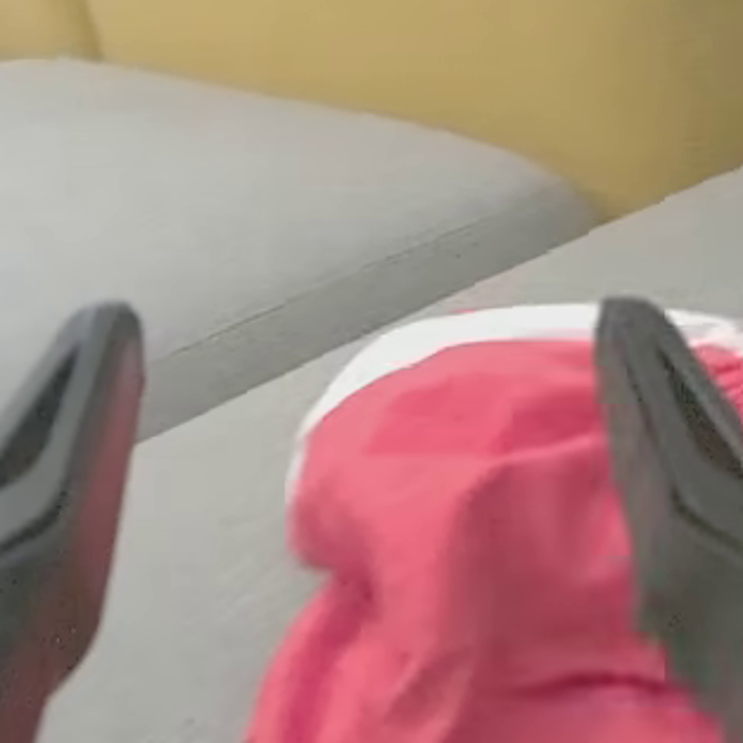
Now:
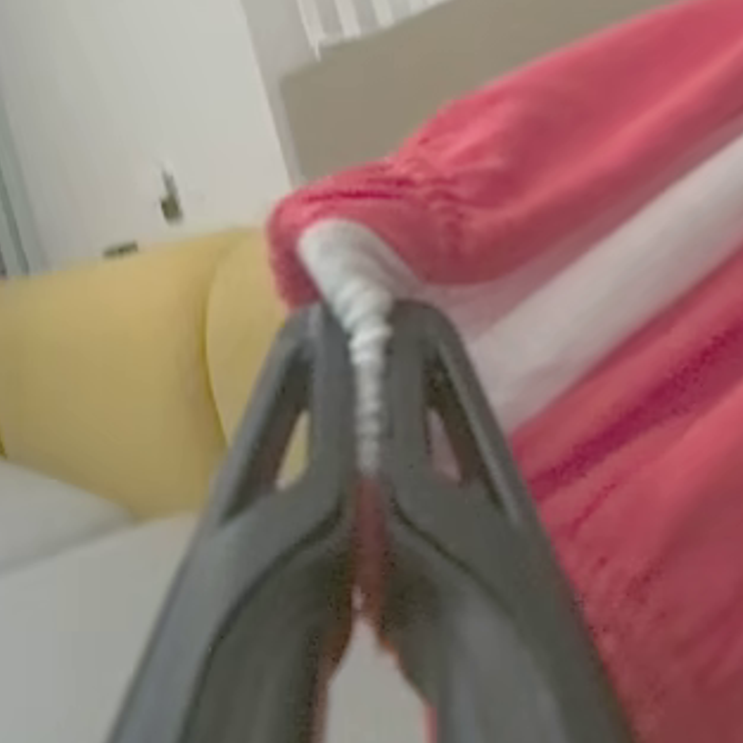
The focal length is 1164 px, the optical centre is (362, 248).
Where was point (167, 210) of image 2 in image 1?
out of view
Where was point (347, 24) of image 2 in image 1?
out of view
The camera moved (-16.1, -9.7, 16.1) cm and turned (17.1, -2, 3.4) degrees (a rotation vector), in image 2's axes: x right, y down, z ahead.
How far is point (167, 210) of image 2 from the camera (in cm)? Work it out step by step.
Same point in image 1: out of view, so can't triangulate
Depth ≈ 232.6 cm
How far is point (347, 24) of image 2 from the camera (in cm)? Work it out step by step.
Same point in image 1: out of view, so can't triangulate
Depth ≈ 185.2 cm
